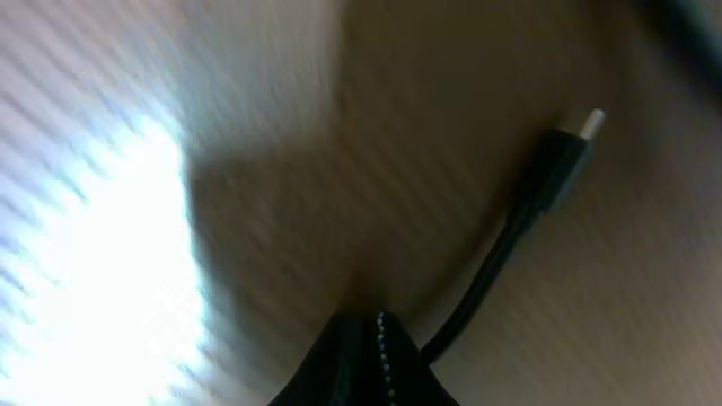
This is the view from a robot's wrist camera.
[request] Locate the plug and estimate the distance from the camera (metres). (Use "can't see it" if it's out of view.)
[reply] (564, 159), 0.08 m
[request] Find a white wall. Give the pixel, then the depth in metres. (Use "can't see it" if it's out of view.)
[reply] can't see it
